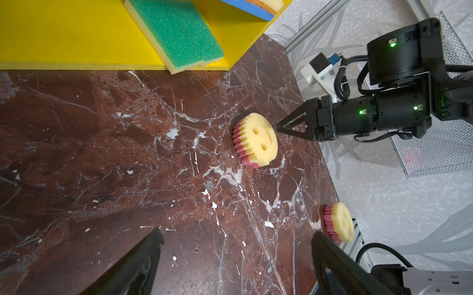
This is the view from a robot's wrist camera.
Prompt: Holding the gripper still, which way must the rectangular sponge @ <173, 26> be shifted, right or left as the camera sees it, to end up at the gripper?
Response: Right.

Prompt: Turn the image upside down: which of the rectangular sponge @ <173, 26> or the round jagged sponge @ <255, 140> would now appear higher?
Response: The round jagged sponge.

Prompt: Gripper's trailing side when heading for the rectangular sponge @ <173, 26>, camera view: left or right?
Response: Right.

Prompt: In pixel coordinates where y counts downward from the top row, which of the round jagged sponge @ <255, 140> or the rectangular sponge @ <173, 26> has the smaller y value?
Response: The rectangular sponge.

